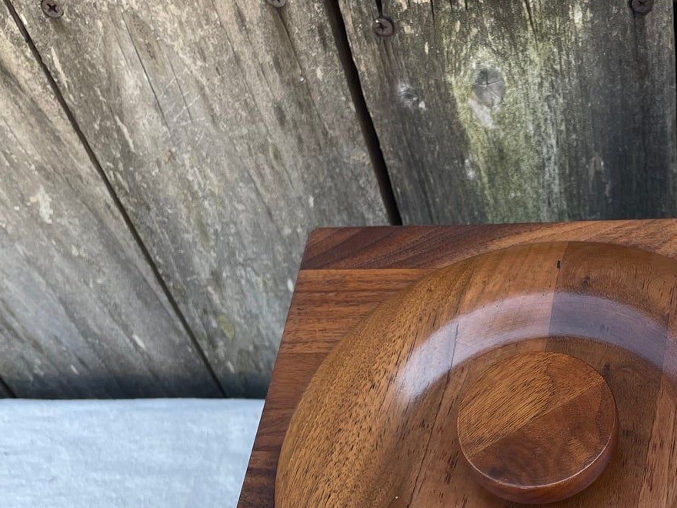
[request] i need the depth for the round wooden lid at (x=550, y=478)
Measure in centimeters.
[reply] About 44.0cm.
